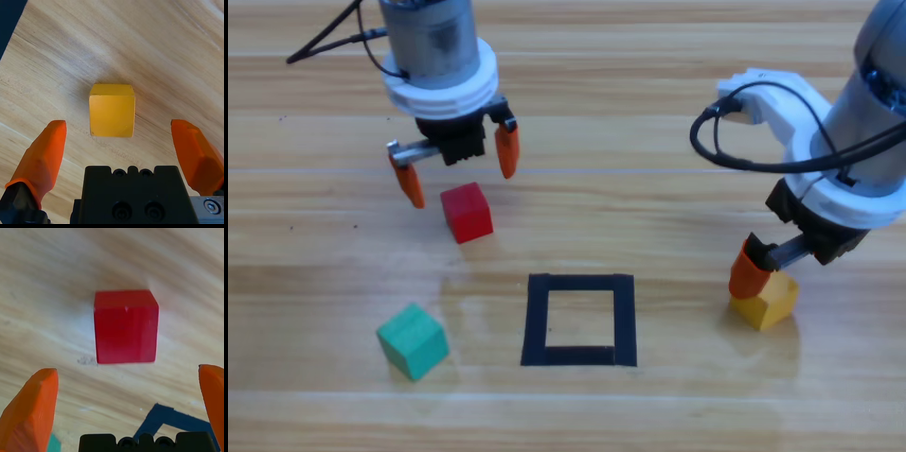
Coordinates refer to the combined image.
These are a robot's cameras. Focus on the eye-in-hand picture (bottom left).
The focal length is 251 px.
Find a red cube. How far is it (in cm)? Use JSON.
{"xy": [125, 327], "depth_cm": 15.5}
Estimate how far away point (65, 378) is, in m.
0.222
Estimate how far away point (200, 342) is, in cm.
20.9
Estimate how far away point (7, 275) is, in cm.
17.7
